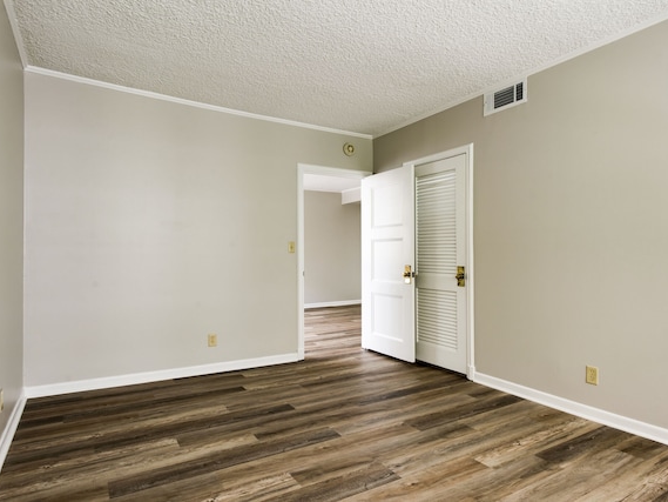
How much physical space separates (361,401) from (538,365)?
54.6 inches

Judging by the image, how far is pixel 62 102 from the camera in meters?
3.44

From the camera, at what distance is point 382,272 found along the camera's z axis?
15.7 feet

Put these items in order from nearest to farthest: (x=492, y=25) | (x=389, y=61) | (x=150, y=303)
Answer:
(x=492, y=25) → (x=389, y=61) → (x=150, y=303)

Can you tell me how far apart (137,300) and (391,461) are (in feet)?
8.48

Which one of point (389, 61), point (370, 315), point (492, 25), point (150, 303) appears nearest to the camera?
point (492, 25)

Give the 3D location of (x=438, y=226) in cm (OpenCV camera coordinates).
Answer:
(104, -24, 416)

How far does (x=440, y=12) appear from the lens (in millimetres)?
2481

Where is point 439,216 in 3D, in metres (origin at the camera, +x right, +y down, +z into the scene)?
(1.05, -0.34, 4.15)

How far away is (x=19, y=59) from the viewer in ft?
9.93

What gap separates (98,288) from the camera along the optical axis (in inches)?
140

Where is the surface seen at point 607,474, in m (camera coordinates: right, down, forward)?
(1.41, 1.15, 2.14)

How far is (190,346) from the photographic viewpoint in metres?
3.97

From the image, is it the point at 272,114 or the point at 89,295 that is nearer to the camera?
the point at 89,295

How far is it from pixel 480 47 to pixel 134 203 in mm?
3055

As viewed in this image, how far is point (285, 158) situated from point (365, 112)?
3.17 feet

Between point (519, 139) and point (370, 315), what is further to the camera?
point (370, 315)

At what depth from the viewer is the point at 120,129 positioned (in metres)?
3.68

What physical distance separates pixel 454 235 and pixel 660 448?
2.16m

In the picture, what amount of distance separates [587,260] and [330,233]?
6.80 m

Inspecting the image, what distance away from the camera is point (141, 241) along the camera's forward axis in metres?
3.75

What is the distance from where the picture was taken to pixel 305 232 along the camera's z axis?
9052 millimetres
